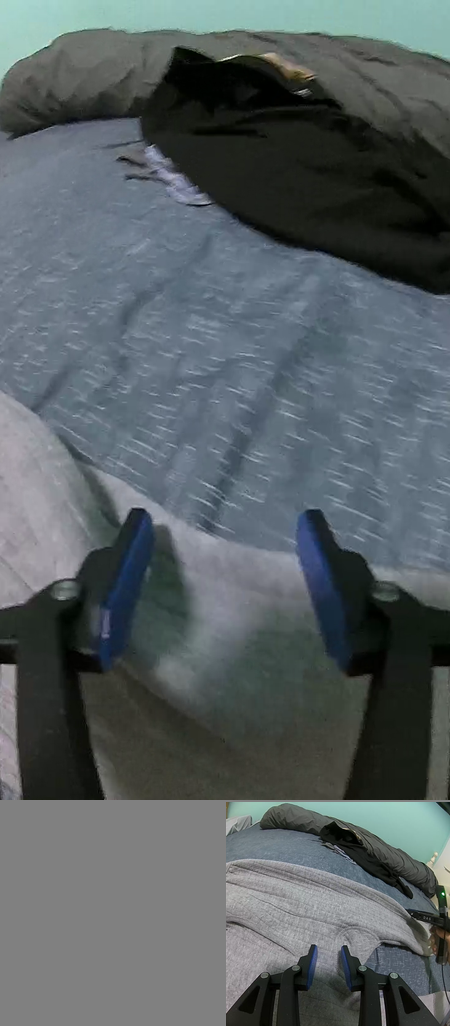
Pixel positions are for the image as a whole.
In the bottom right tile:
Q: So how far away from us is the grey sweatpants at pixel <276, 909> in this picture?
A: 0.13 m.
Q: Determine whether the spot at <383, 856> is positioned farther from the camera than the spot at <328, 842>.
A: Yes.
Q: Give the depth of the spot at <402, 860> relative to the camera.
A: 0.72 m.
